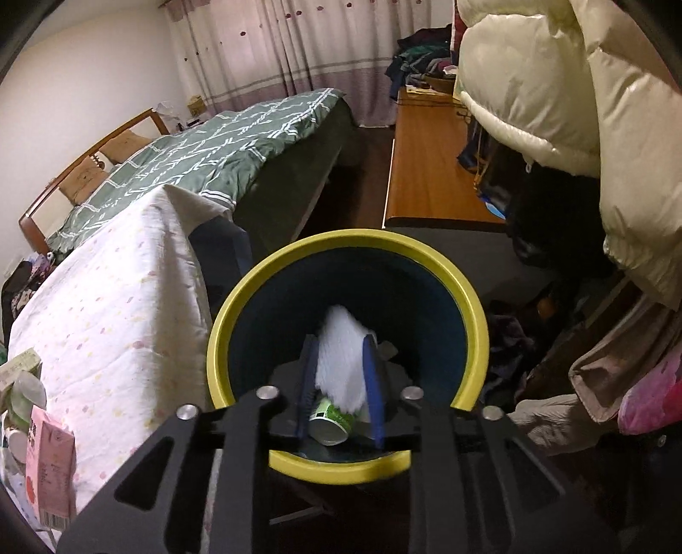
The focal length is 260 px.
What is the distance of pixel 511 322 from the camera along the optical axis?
53.2cm

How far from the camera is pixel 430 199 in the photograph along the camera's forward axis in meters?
0.50

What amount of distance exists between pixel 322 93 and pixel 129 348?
6.289 feet

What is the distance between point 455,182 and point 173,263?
1.874 ft

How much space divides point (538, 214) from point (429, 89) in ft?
5.04

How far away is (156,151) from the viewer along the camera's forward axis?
1721 millimetres

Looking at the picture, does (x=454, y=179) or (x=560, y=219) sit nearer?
(x=560, y=219)

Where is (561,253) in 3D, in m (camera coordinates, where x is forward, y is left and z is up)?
(0.223, -0.260, 0.030)

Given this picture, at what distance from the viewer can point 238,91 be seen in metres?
2.30

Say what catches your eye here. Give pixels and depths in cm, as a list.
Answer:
- round yellow-rimmed bin (426, 252): 23.8 cm

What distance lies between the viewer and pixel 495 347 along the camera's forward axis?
550 mm

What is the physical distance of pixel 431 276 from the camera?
0.24 m

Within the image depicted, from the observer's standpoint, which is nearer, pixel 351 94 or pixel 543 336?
pixel 543 336

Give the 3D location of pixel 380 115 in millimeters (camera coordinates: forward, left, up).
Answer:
(2272, -428, 1664)

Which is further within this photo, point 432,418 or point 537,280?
point 537,280

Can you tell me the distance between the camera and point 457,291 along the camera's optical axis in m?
0.21

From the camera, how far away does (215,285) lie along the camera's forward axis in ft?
1.70

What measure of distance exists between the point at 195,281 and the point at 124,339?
0.15 metres
